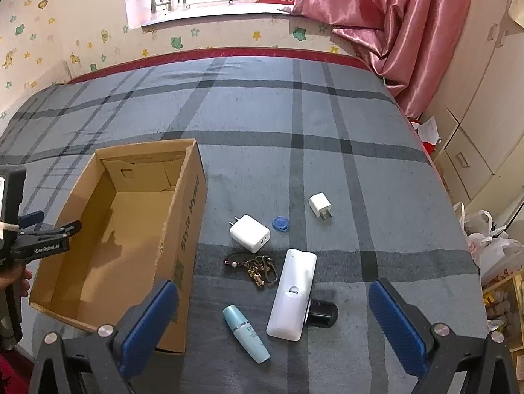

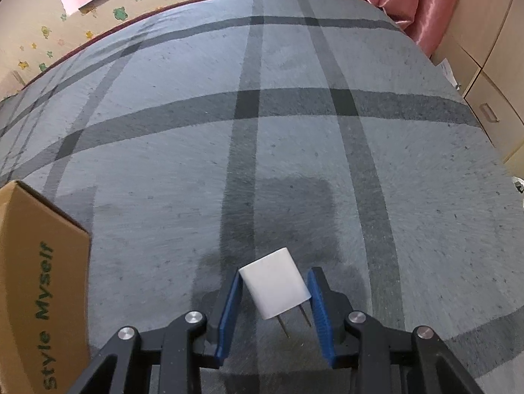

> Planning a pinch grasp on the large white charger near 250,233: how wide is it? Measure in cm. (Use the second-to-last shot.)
The span of the large white charger near 250,233 from edge to edge is 6.0 cm.
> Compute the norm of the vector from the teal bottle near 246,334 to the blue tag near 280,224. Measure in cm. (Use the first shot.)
The direct distance between the teal bottle near 246,334 and the blue tag near 280,224 works out to 18.3 cm.
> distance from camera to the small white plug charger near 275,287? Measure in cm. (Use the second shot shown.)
The range from the camera to the small white plug charger near 275,287 is 10.9 cm.
